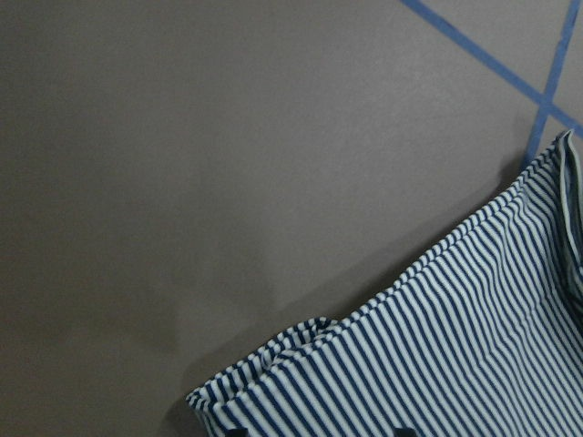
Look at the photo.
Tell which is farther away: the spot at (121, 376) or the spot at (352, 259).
The spot at (352, 259)
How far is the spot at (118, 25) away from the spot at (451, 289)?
About 0.225m
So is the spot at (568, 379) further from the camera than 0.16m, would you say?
Yes
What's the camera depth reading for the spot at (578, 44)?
About 0.325m
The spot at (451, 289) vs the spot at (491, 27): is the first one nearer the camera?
Yes
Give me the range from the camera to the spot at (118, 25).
About 0.213m
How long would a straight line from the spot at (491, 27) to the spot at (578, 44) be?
About 0.087m
